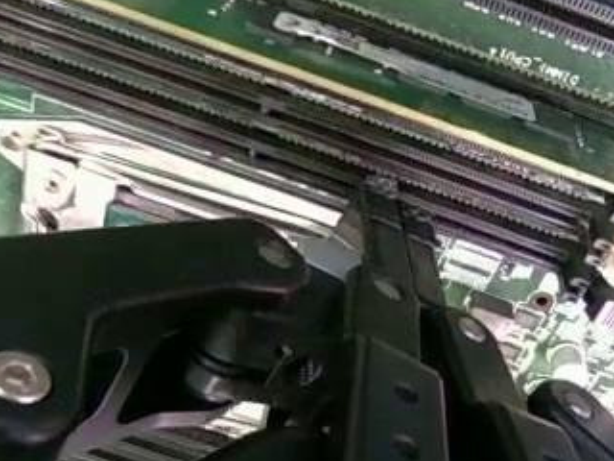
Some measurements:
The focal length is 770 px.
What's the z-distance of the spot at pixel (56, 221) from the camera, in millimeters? 181 mm or so.
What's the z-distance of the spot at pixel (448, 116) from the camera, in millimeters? 123 mm or so.
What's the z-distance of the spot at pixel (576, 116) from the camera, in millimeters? 143 mm or so.
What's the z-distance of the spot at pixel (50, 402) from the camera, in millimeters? 71 mm or so.
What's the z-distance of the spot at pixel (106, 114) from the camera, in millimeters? 165 mm or so.
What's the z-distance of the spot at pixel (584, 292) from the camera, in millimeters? 154 mm or so.
